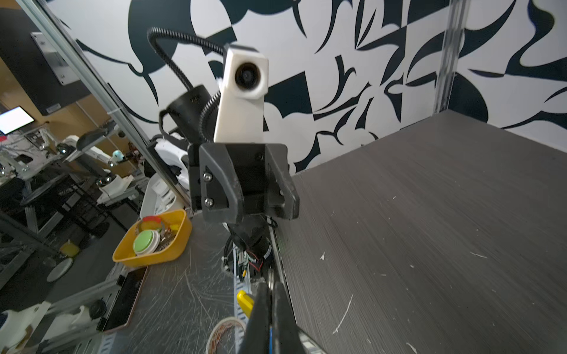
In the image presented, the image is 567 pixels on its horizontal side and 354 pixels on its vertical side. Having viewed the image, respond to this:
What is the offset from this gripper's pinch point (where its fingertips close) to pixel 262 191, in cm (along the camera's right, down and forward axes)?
(-0.7, -3.8, 11.2)

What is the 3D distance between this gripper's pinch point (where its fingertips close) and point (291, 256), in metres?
0.439

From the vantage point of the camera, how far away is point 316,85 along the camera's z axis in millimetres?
648

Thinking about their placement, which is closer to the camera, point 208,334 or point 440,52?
point 208,334

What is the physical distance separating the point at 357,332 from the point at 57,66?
3.128 ft

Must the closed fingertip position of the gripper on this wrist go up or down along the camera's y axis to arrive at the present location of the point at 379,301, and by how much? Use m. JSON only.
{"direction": "down", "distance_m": 0.169}

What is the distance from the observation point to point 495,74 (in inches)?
22.33

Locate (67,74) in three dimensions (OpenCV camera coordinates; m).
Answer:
(-0.591, -0.288, 0.580)

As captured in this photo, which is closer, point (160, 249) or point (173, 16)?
point (173, 16)

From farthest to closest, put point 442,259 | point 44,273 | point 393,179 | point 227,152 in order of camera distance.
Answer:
1. point 44,273
2. point 393,179
3. point 442,259
4. point 227,152

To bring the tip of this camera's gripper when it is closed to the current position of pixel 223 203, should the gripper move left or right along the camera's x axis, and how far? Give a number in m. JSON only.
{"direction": "left", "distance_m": 0.040}

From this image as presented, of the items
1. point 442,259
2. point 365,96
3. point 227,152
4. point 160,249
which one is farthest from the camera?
point 365,96

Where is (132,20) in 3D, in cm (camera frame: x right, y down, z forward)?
(-33.5, -36.3, 48.6)

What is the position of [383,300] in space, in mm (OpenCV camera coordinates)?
(215, 217, 378)

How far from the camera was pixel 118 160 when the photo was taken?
101.9 centimetres

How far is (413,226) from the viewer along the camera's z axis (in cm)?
45.8

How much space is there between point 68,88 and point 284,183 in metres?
0.779

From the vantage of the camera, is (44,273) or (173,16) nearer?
(173,16)

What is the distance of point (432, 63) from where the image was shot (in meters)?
0.676

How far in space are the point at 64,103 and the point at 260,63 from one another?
70.5cm

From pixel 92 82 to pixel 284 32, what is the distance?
527mm

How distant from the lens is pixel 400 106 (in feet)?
2.431

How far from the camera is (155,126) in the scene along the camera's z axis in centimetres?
62.8

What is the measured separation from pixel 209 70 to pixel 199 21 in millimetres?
108

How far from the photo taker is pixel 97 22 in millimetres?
476

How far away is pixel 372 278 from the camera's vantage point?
41.1 cm

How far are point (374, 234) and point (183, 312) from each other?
498 millimetres
